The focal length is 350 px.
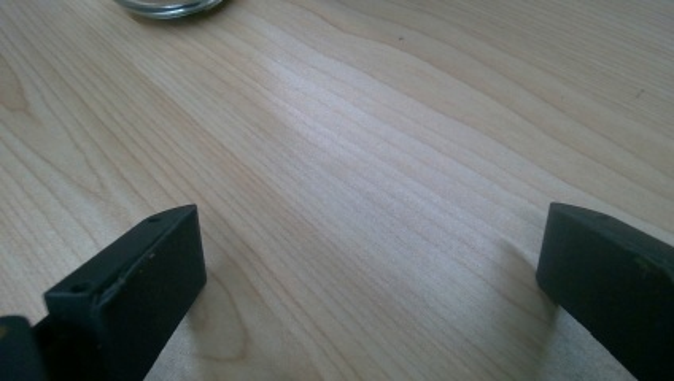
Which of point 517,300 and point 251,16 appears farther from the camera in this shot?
point 251,16

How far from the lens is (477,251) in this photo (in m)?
0.115

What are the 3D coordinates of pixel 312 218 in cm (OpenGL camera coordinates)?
(-0.8, -1.0, -12.0)

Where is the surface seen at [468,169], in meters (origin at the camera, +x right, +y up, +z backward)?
(0.050, 0.008, -0.130)

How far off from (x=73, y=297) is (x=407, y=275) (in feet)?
0.285

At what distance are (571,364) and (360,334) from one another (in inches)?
2.43

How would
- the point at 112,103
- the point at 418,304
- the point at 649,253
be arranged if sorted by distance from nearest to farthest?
1. the point at 649,253
2. the point at 418,304
3. the point at 112,103

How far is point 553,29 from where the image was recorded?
0.169m

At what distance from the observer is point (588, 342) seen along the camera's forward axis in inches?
4.03

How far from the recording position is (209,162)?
0.130m

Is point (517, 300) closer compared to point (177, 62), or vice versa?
point (517, 300)

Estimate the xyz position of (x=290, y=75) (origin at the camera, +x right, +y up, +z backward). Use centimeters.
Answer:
(-2.0, 5.1, -15.2)

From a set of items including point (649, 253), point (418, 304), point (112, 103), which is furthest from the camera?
point (112, 103)

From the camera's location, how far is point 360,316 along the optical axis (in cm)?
10.5

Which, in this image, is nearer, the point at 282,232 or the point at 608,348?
the point at 608,348

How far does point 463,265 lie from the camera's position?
11.3 cm

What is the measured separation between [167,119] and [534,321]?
0.150m

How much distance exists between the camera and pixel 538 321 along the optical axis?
0.344 ft

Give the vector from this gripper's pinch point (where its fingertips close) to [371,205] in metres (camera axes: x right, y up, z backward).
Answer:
(0.003, 0.001, -0.010)

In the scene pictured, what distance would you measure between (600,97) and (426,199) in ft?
0.312

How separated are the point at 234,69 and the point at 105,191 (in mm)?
73

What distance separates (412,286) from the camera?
0.110 metres

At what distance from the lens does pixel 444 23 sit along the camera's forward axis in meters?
0.170

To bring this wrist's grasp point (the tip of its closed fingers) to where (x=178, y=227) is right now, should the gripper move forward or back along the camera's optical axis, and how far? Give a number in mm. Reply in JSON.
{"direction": "back", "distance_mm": 38}

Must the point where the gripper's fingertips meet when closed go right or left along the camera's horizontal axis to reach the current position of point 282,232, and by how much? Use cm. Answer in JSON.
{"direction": "left", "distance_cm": 2.7}

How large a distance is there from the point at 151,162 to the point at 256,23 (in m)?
0.087

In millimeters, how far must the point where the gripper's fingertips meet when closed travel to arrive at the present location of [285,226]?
28
